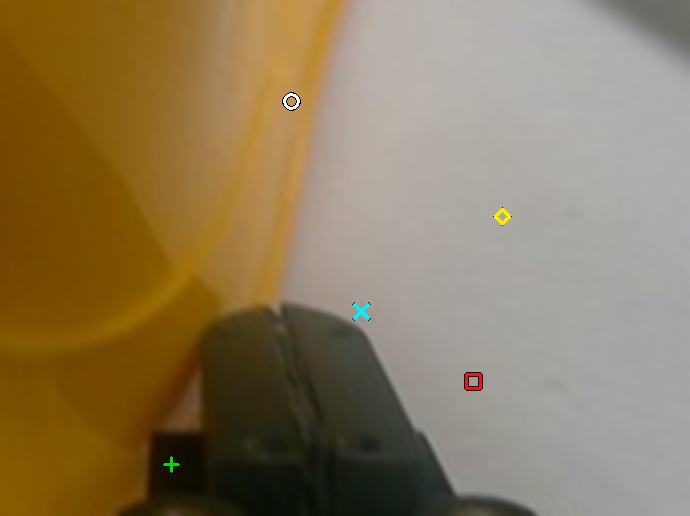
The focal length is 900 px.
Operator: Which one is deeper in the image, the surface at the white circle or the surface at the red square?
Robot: the surface at the white circle
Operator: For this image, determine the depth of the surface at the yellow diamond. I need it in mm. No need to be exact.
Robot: 161 mm
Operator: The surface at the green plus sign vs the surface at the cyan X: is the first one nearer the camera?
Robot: yes
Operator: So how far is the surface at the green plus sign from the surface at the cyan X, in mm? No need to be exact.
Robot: 66 mm
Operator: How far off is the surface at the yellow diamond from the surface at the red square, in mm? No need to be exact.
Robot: 33 mm
